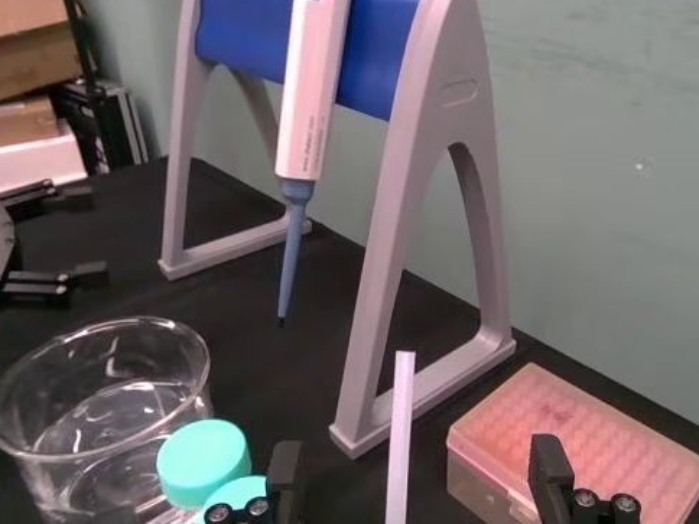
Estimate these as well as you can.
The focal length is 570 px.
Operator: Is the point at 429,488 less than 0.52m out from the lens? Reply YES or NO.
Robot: YES
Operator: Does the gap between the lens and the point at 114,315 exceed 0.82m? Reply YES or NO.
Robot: NO
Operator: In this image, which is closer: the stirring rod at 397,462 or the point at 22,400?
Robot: Going with the stirring rod at 397,462.
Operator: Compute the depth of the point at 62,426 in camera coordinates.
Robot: It's roughly 0.29m from the lens.
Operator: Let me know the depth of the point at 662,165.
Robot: Somewhere near 0.59m.
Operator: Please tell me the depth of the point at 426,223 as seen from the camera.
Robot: It's 0.89m away.
